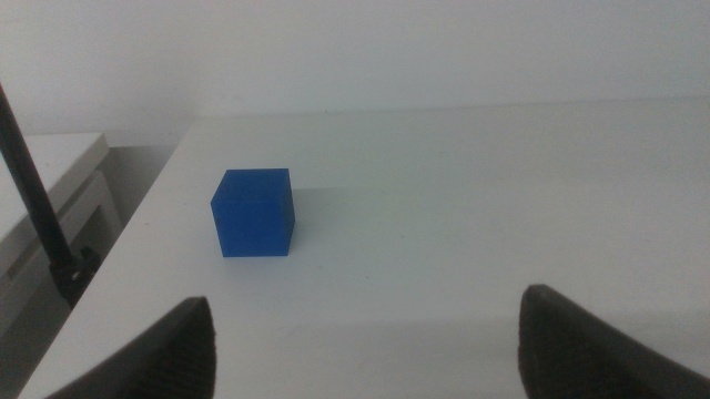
The left-right offset of the blue cube at [252, 200] with respect to the end effector is 78 millimetres to the left.
The left-right offset of the thin dark rod at [16, 153] with respect to the end effector is 269 millimetres to the left.
In the pointing direction, the distance still to close between the jaws and the blue cube at [252, 200] is 240 millimetres.
For the fingertips to be even with the thin dark rod at [16, 153], the arm must advance 282 millimetres.
